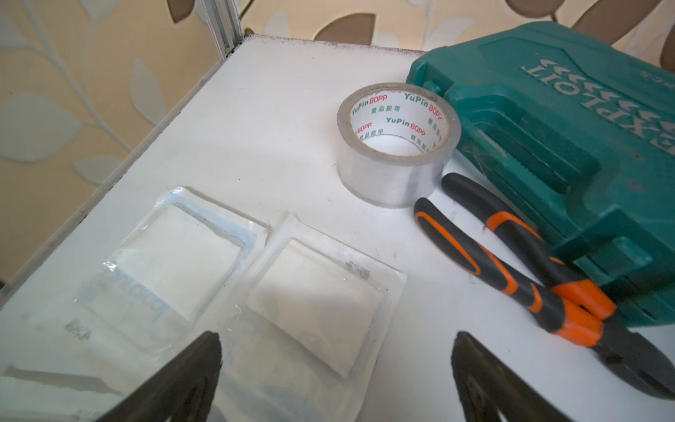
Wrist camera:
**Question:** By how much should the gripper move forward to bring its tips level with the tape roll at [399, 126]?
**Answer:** That'd be 17.7 centimetres.

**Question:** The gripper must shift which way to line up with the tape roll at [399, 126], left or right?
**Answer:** That's right.

